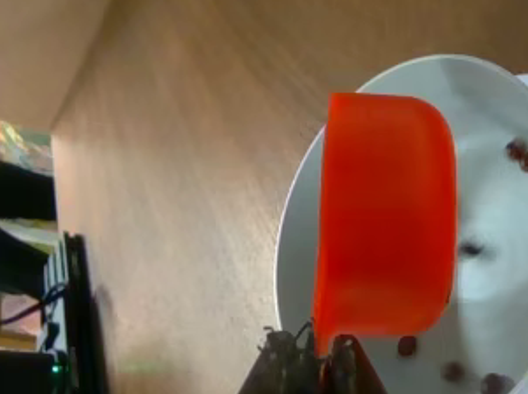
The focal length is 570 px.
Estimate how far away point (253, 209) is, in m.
0.405
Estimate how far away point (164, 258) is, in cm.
49.4
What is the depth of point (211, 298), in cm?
41.3
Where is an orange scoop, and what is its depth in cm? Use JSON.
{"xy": [388, 174], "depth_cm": 10.5}
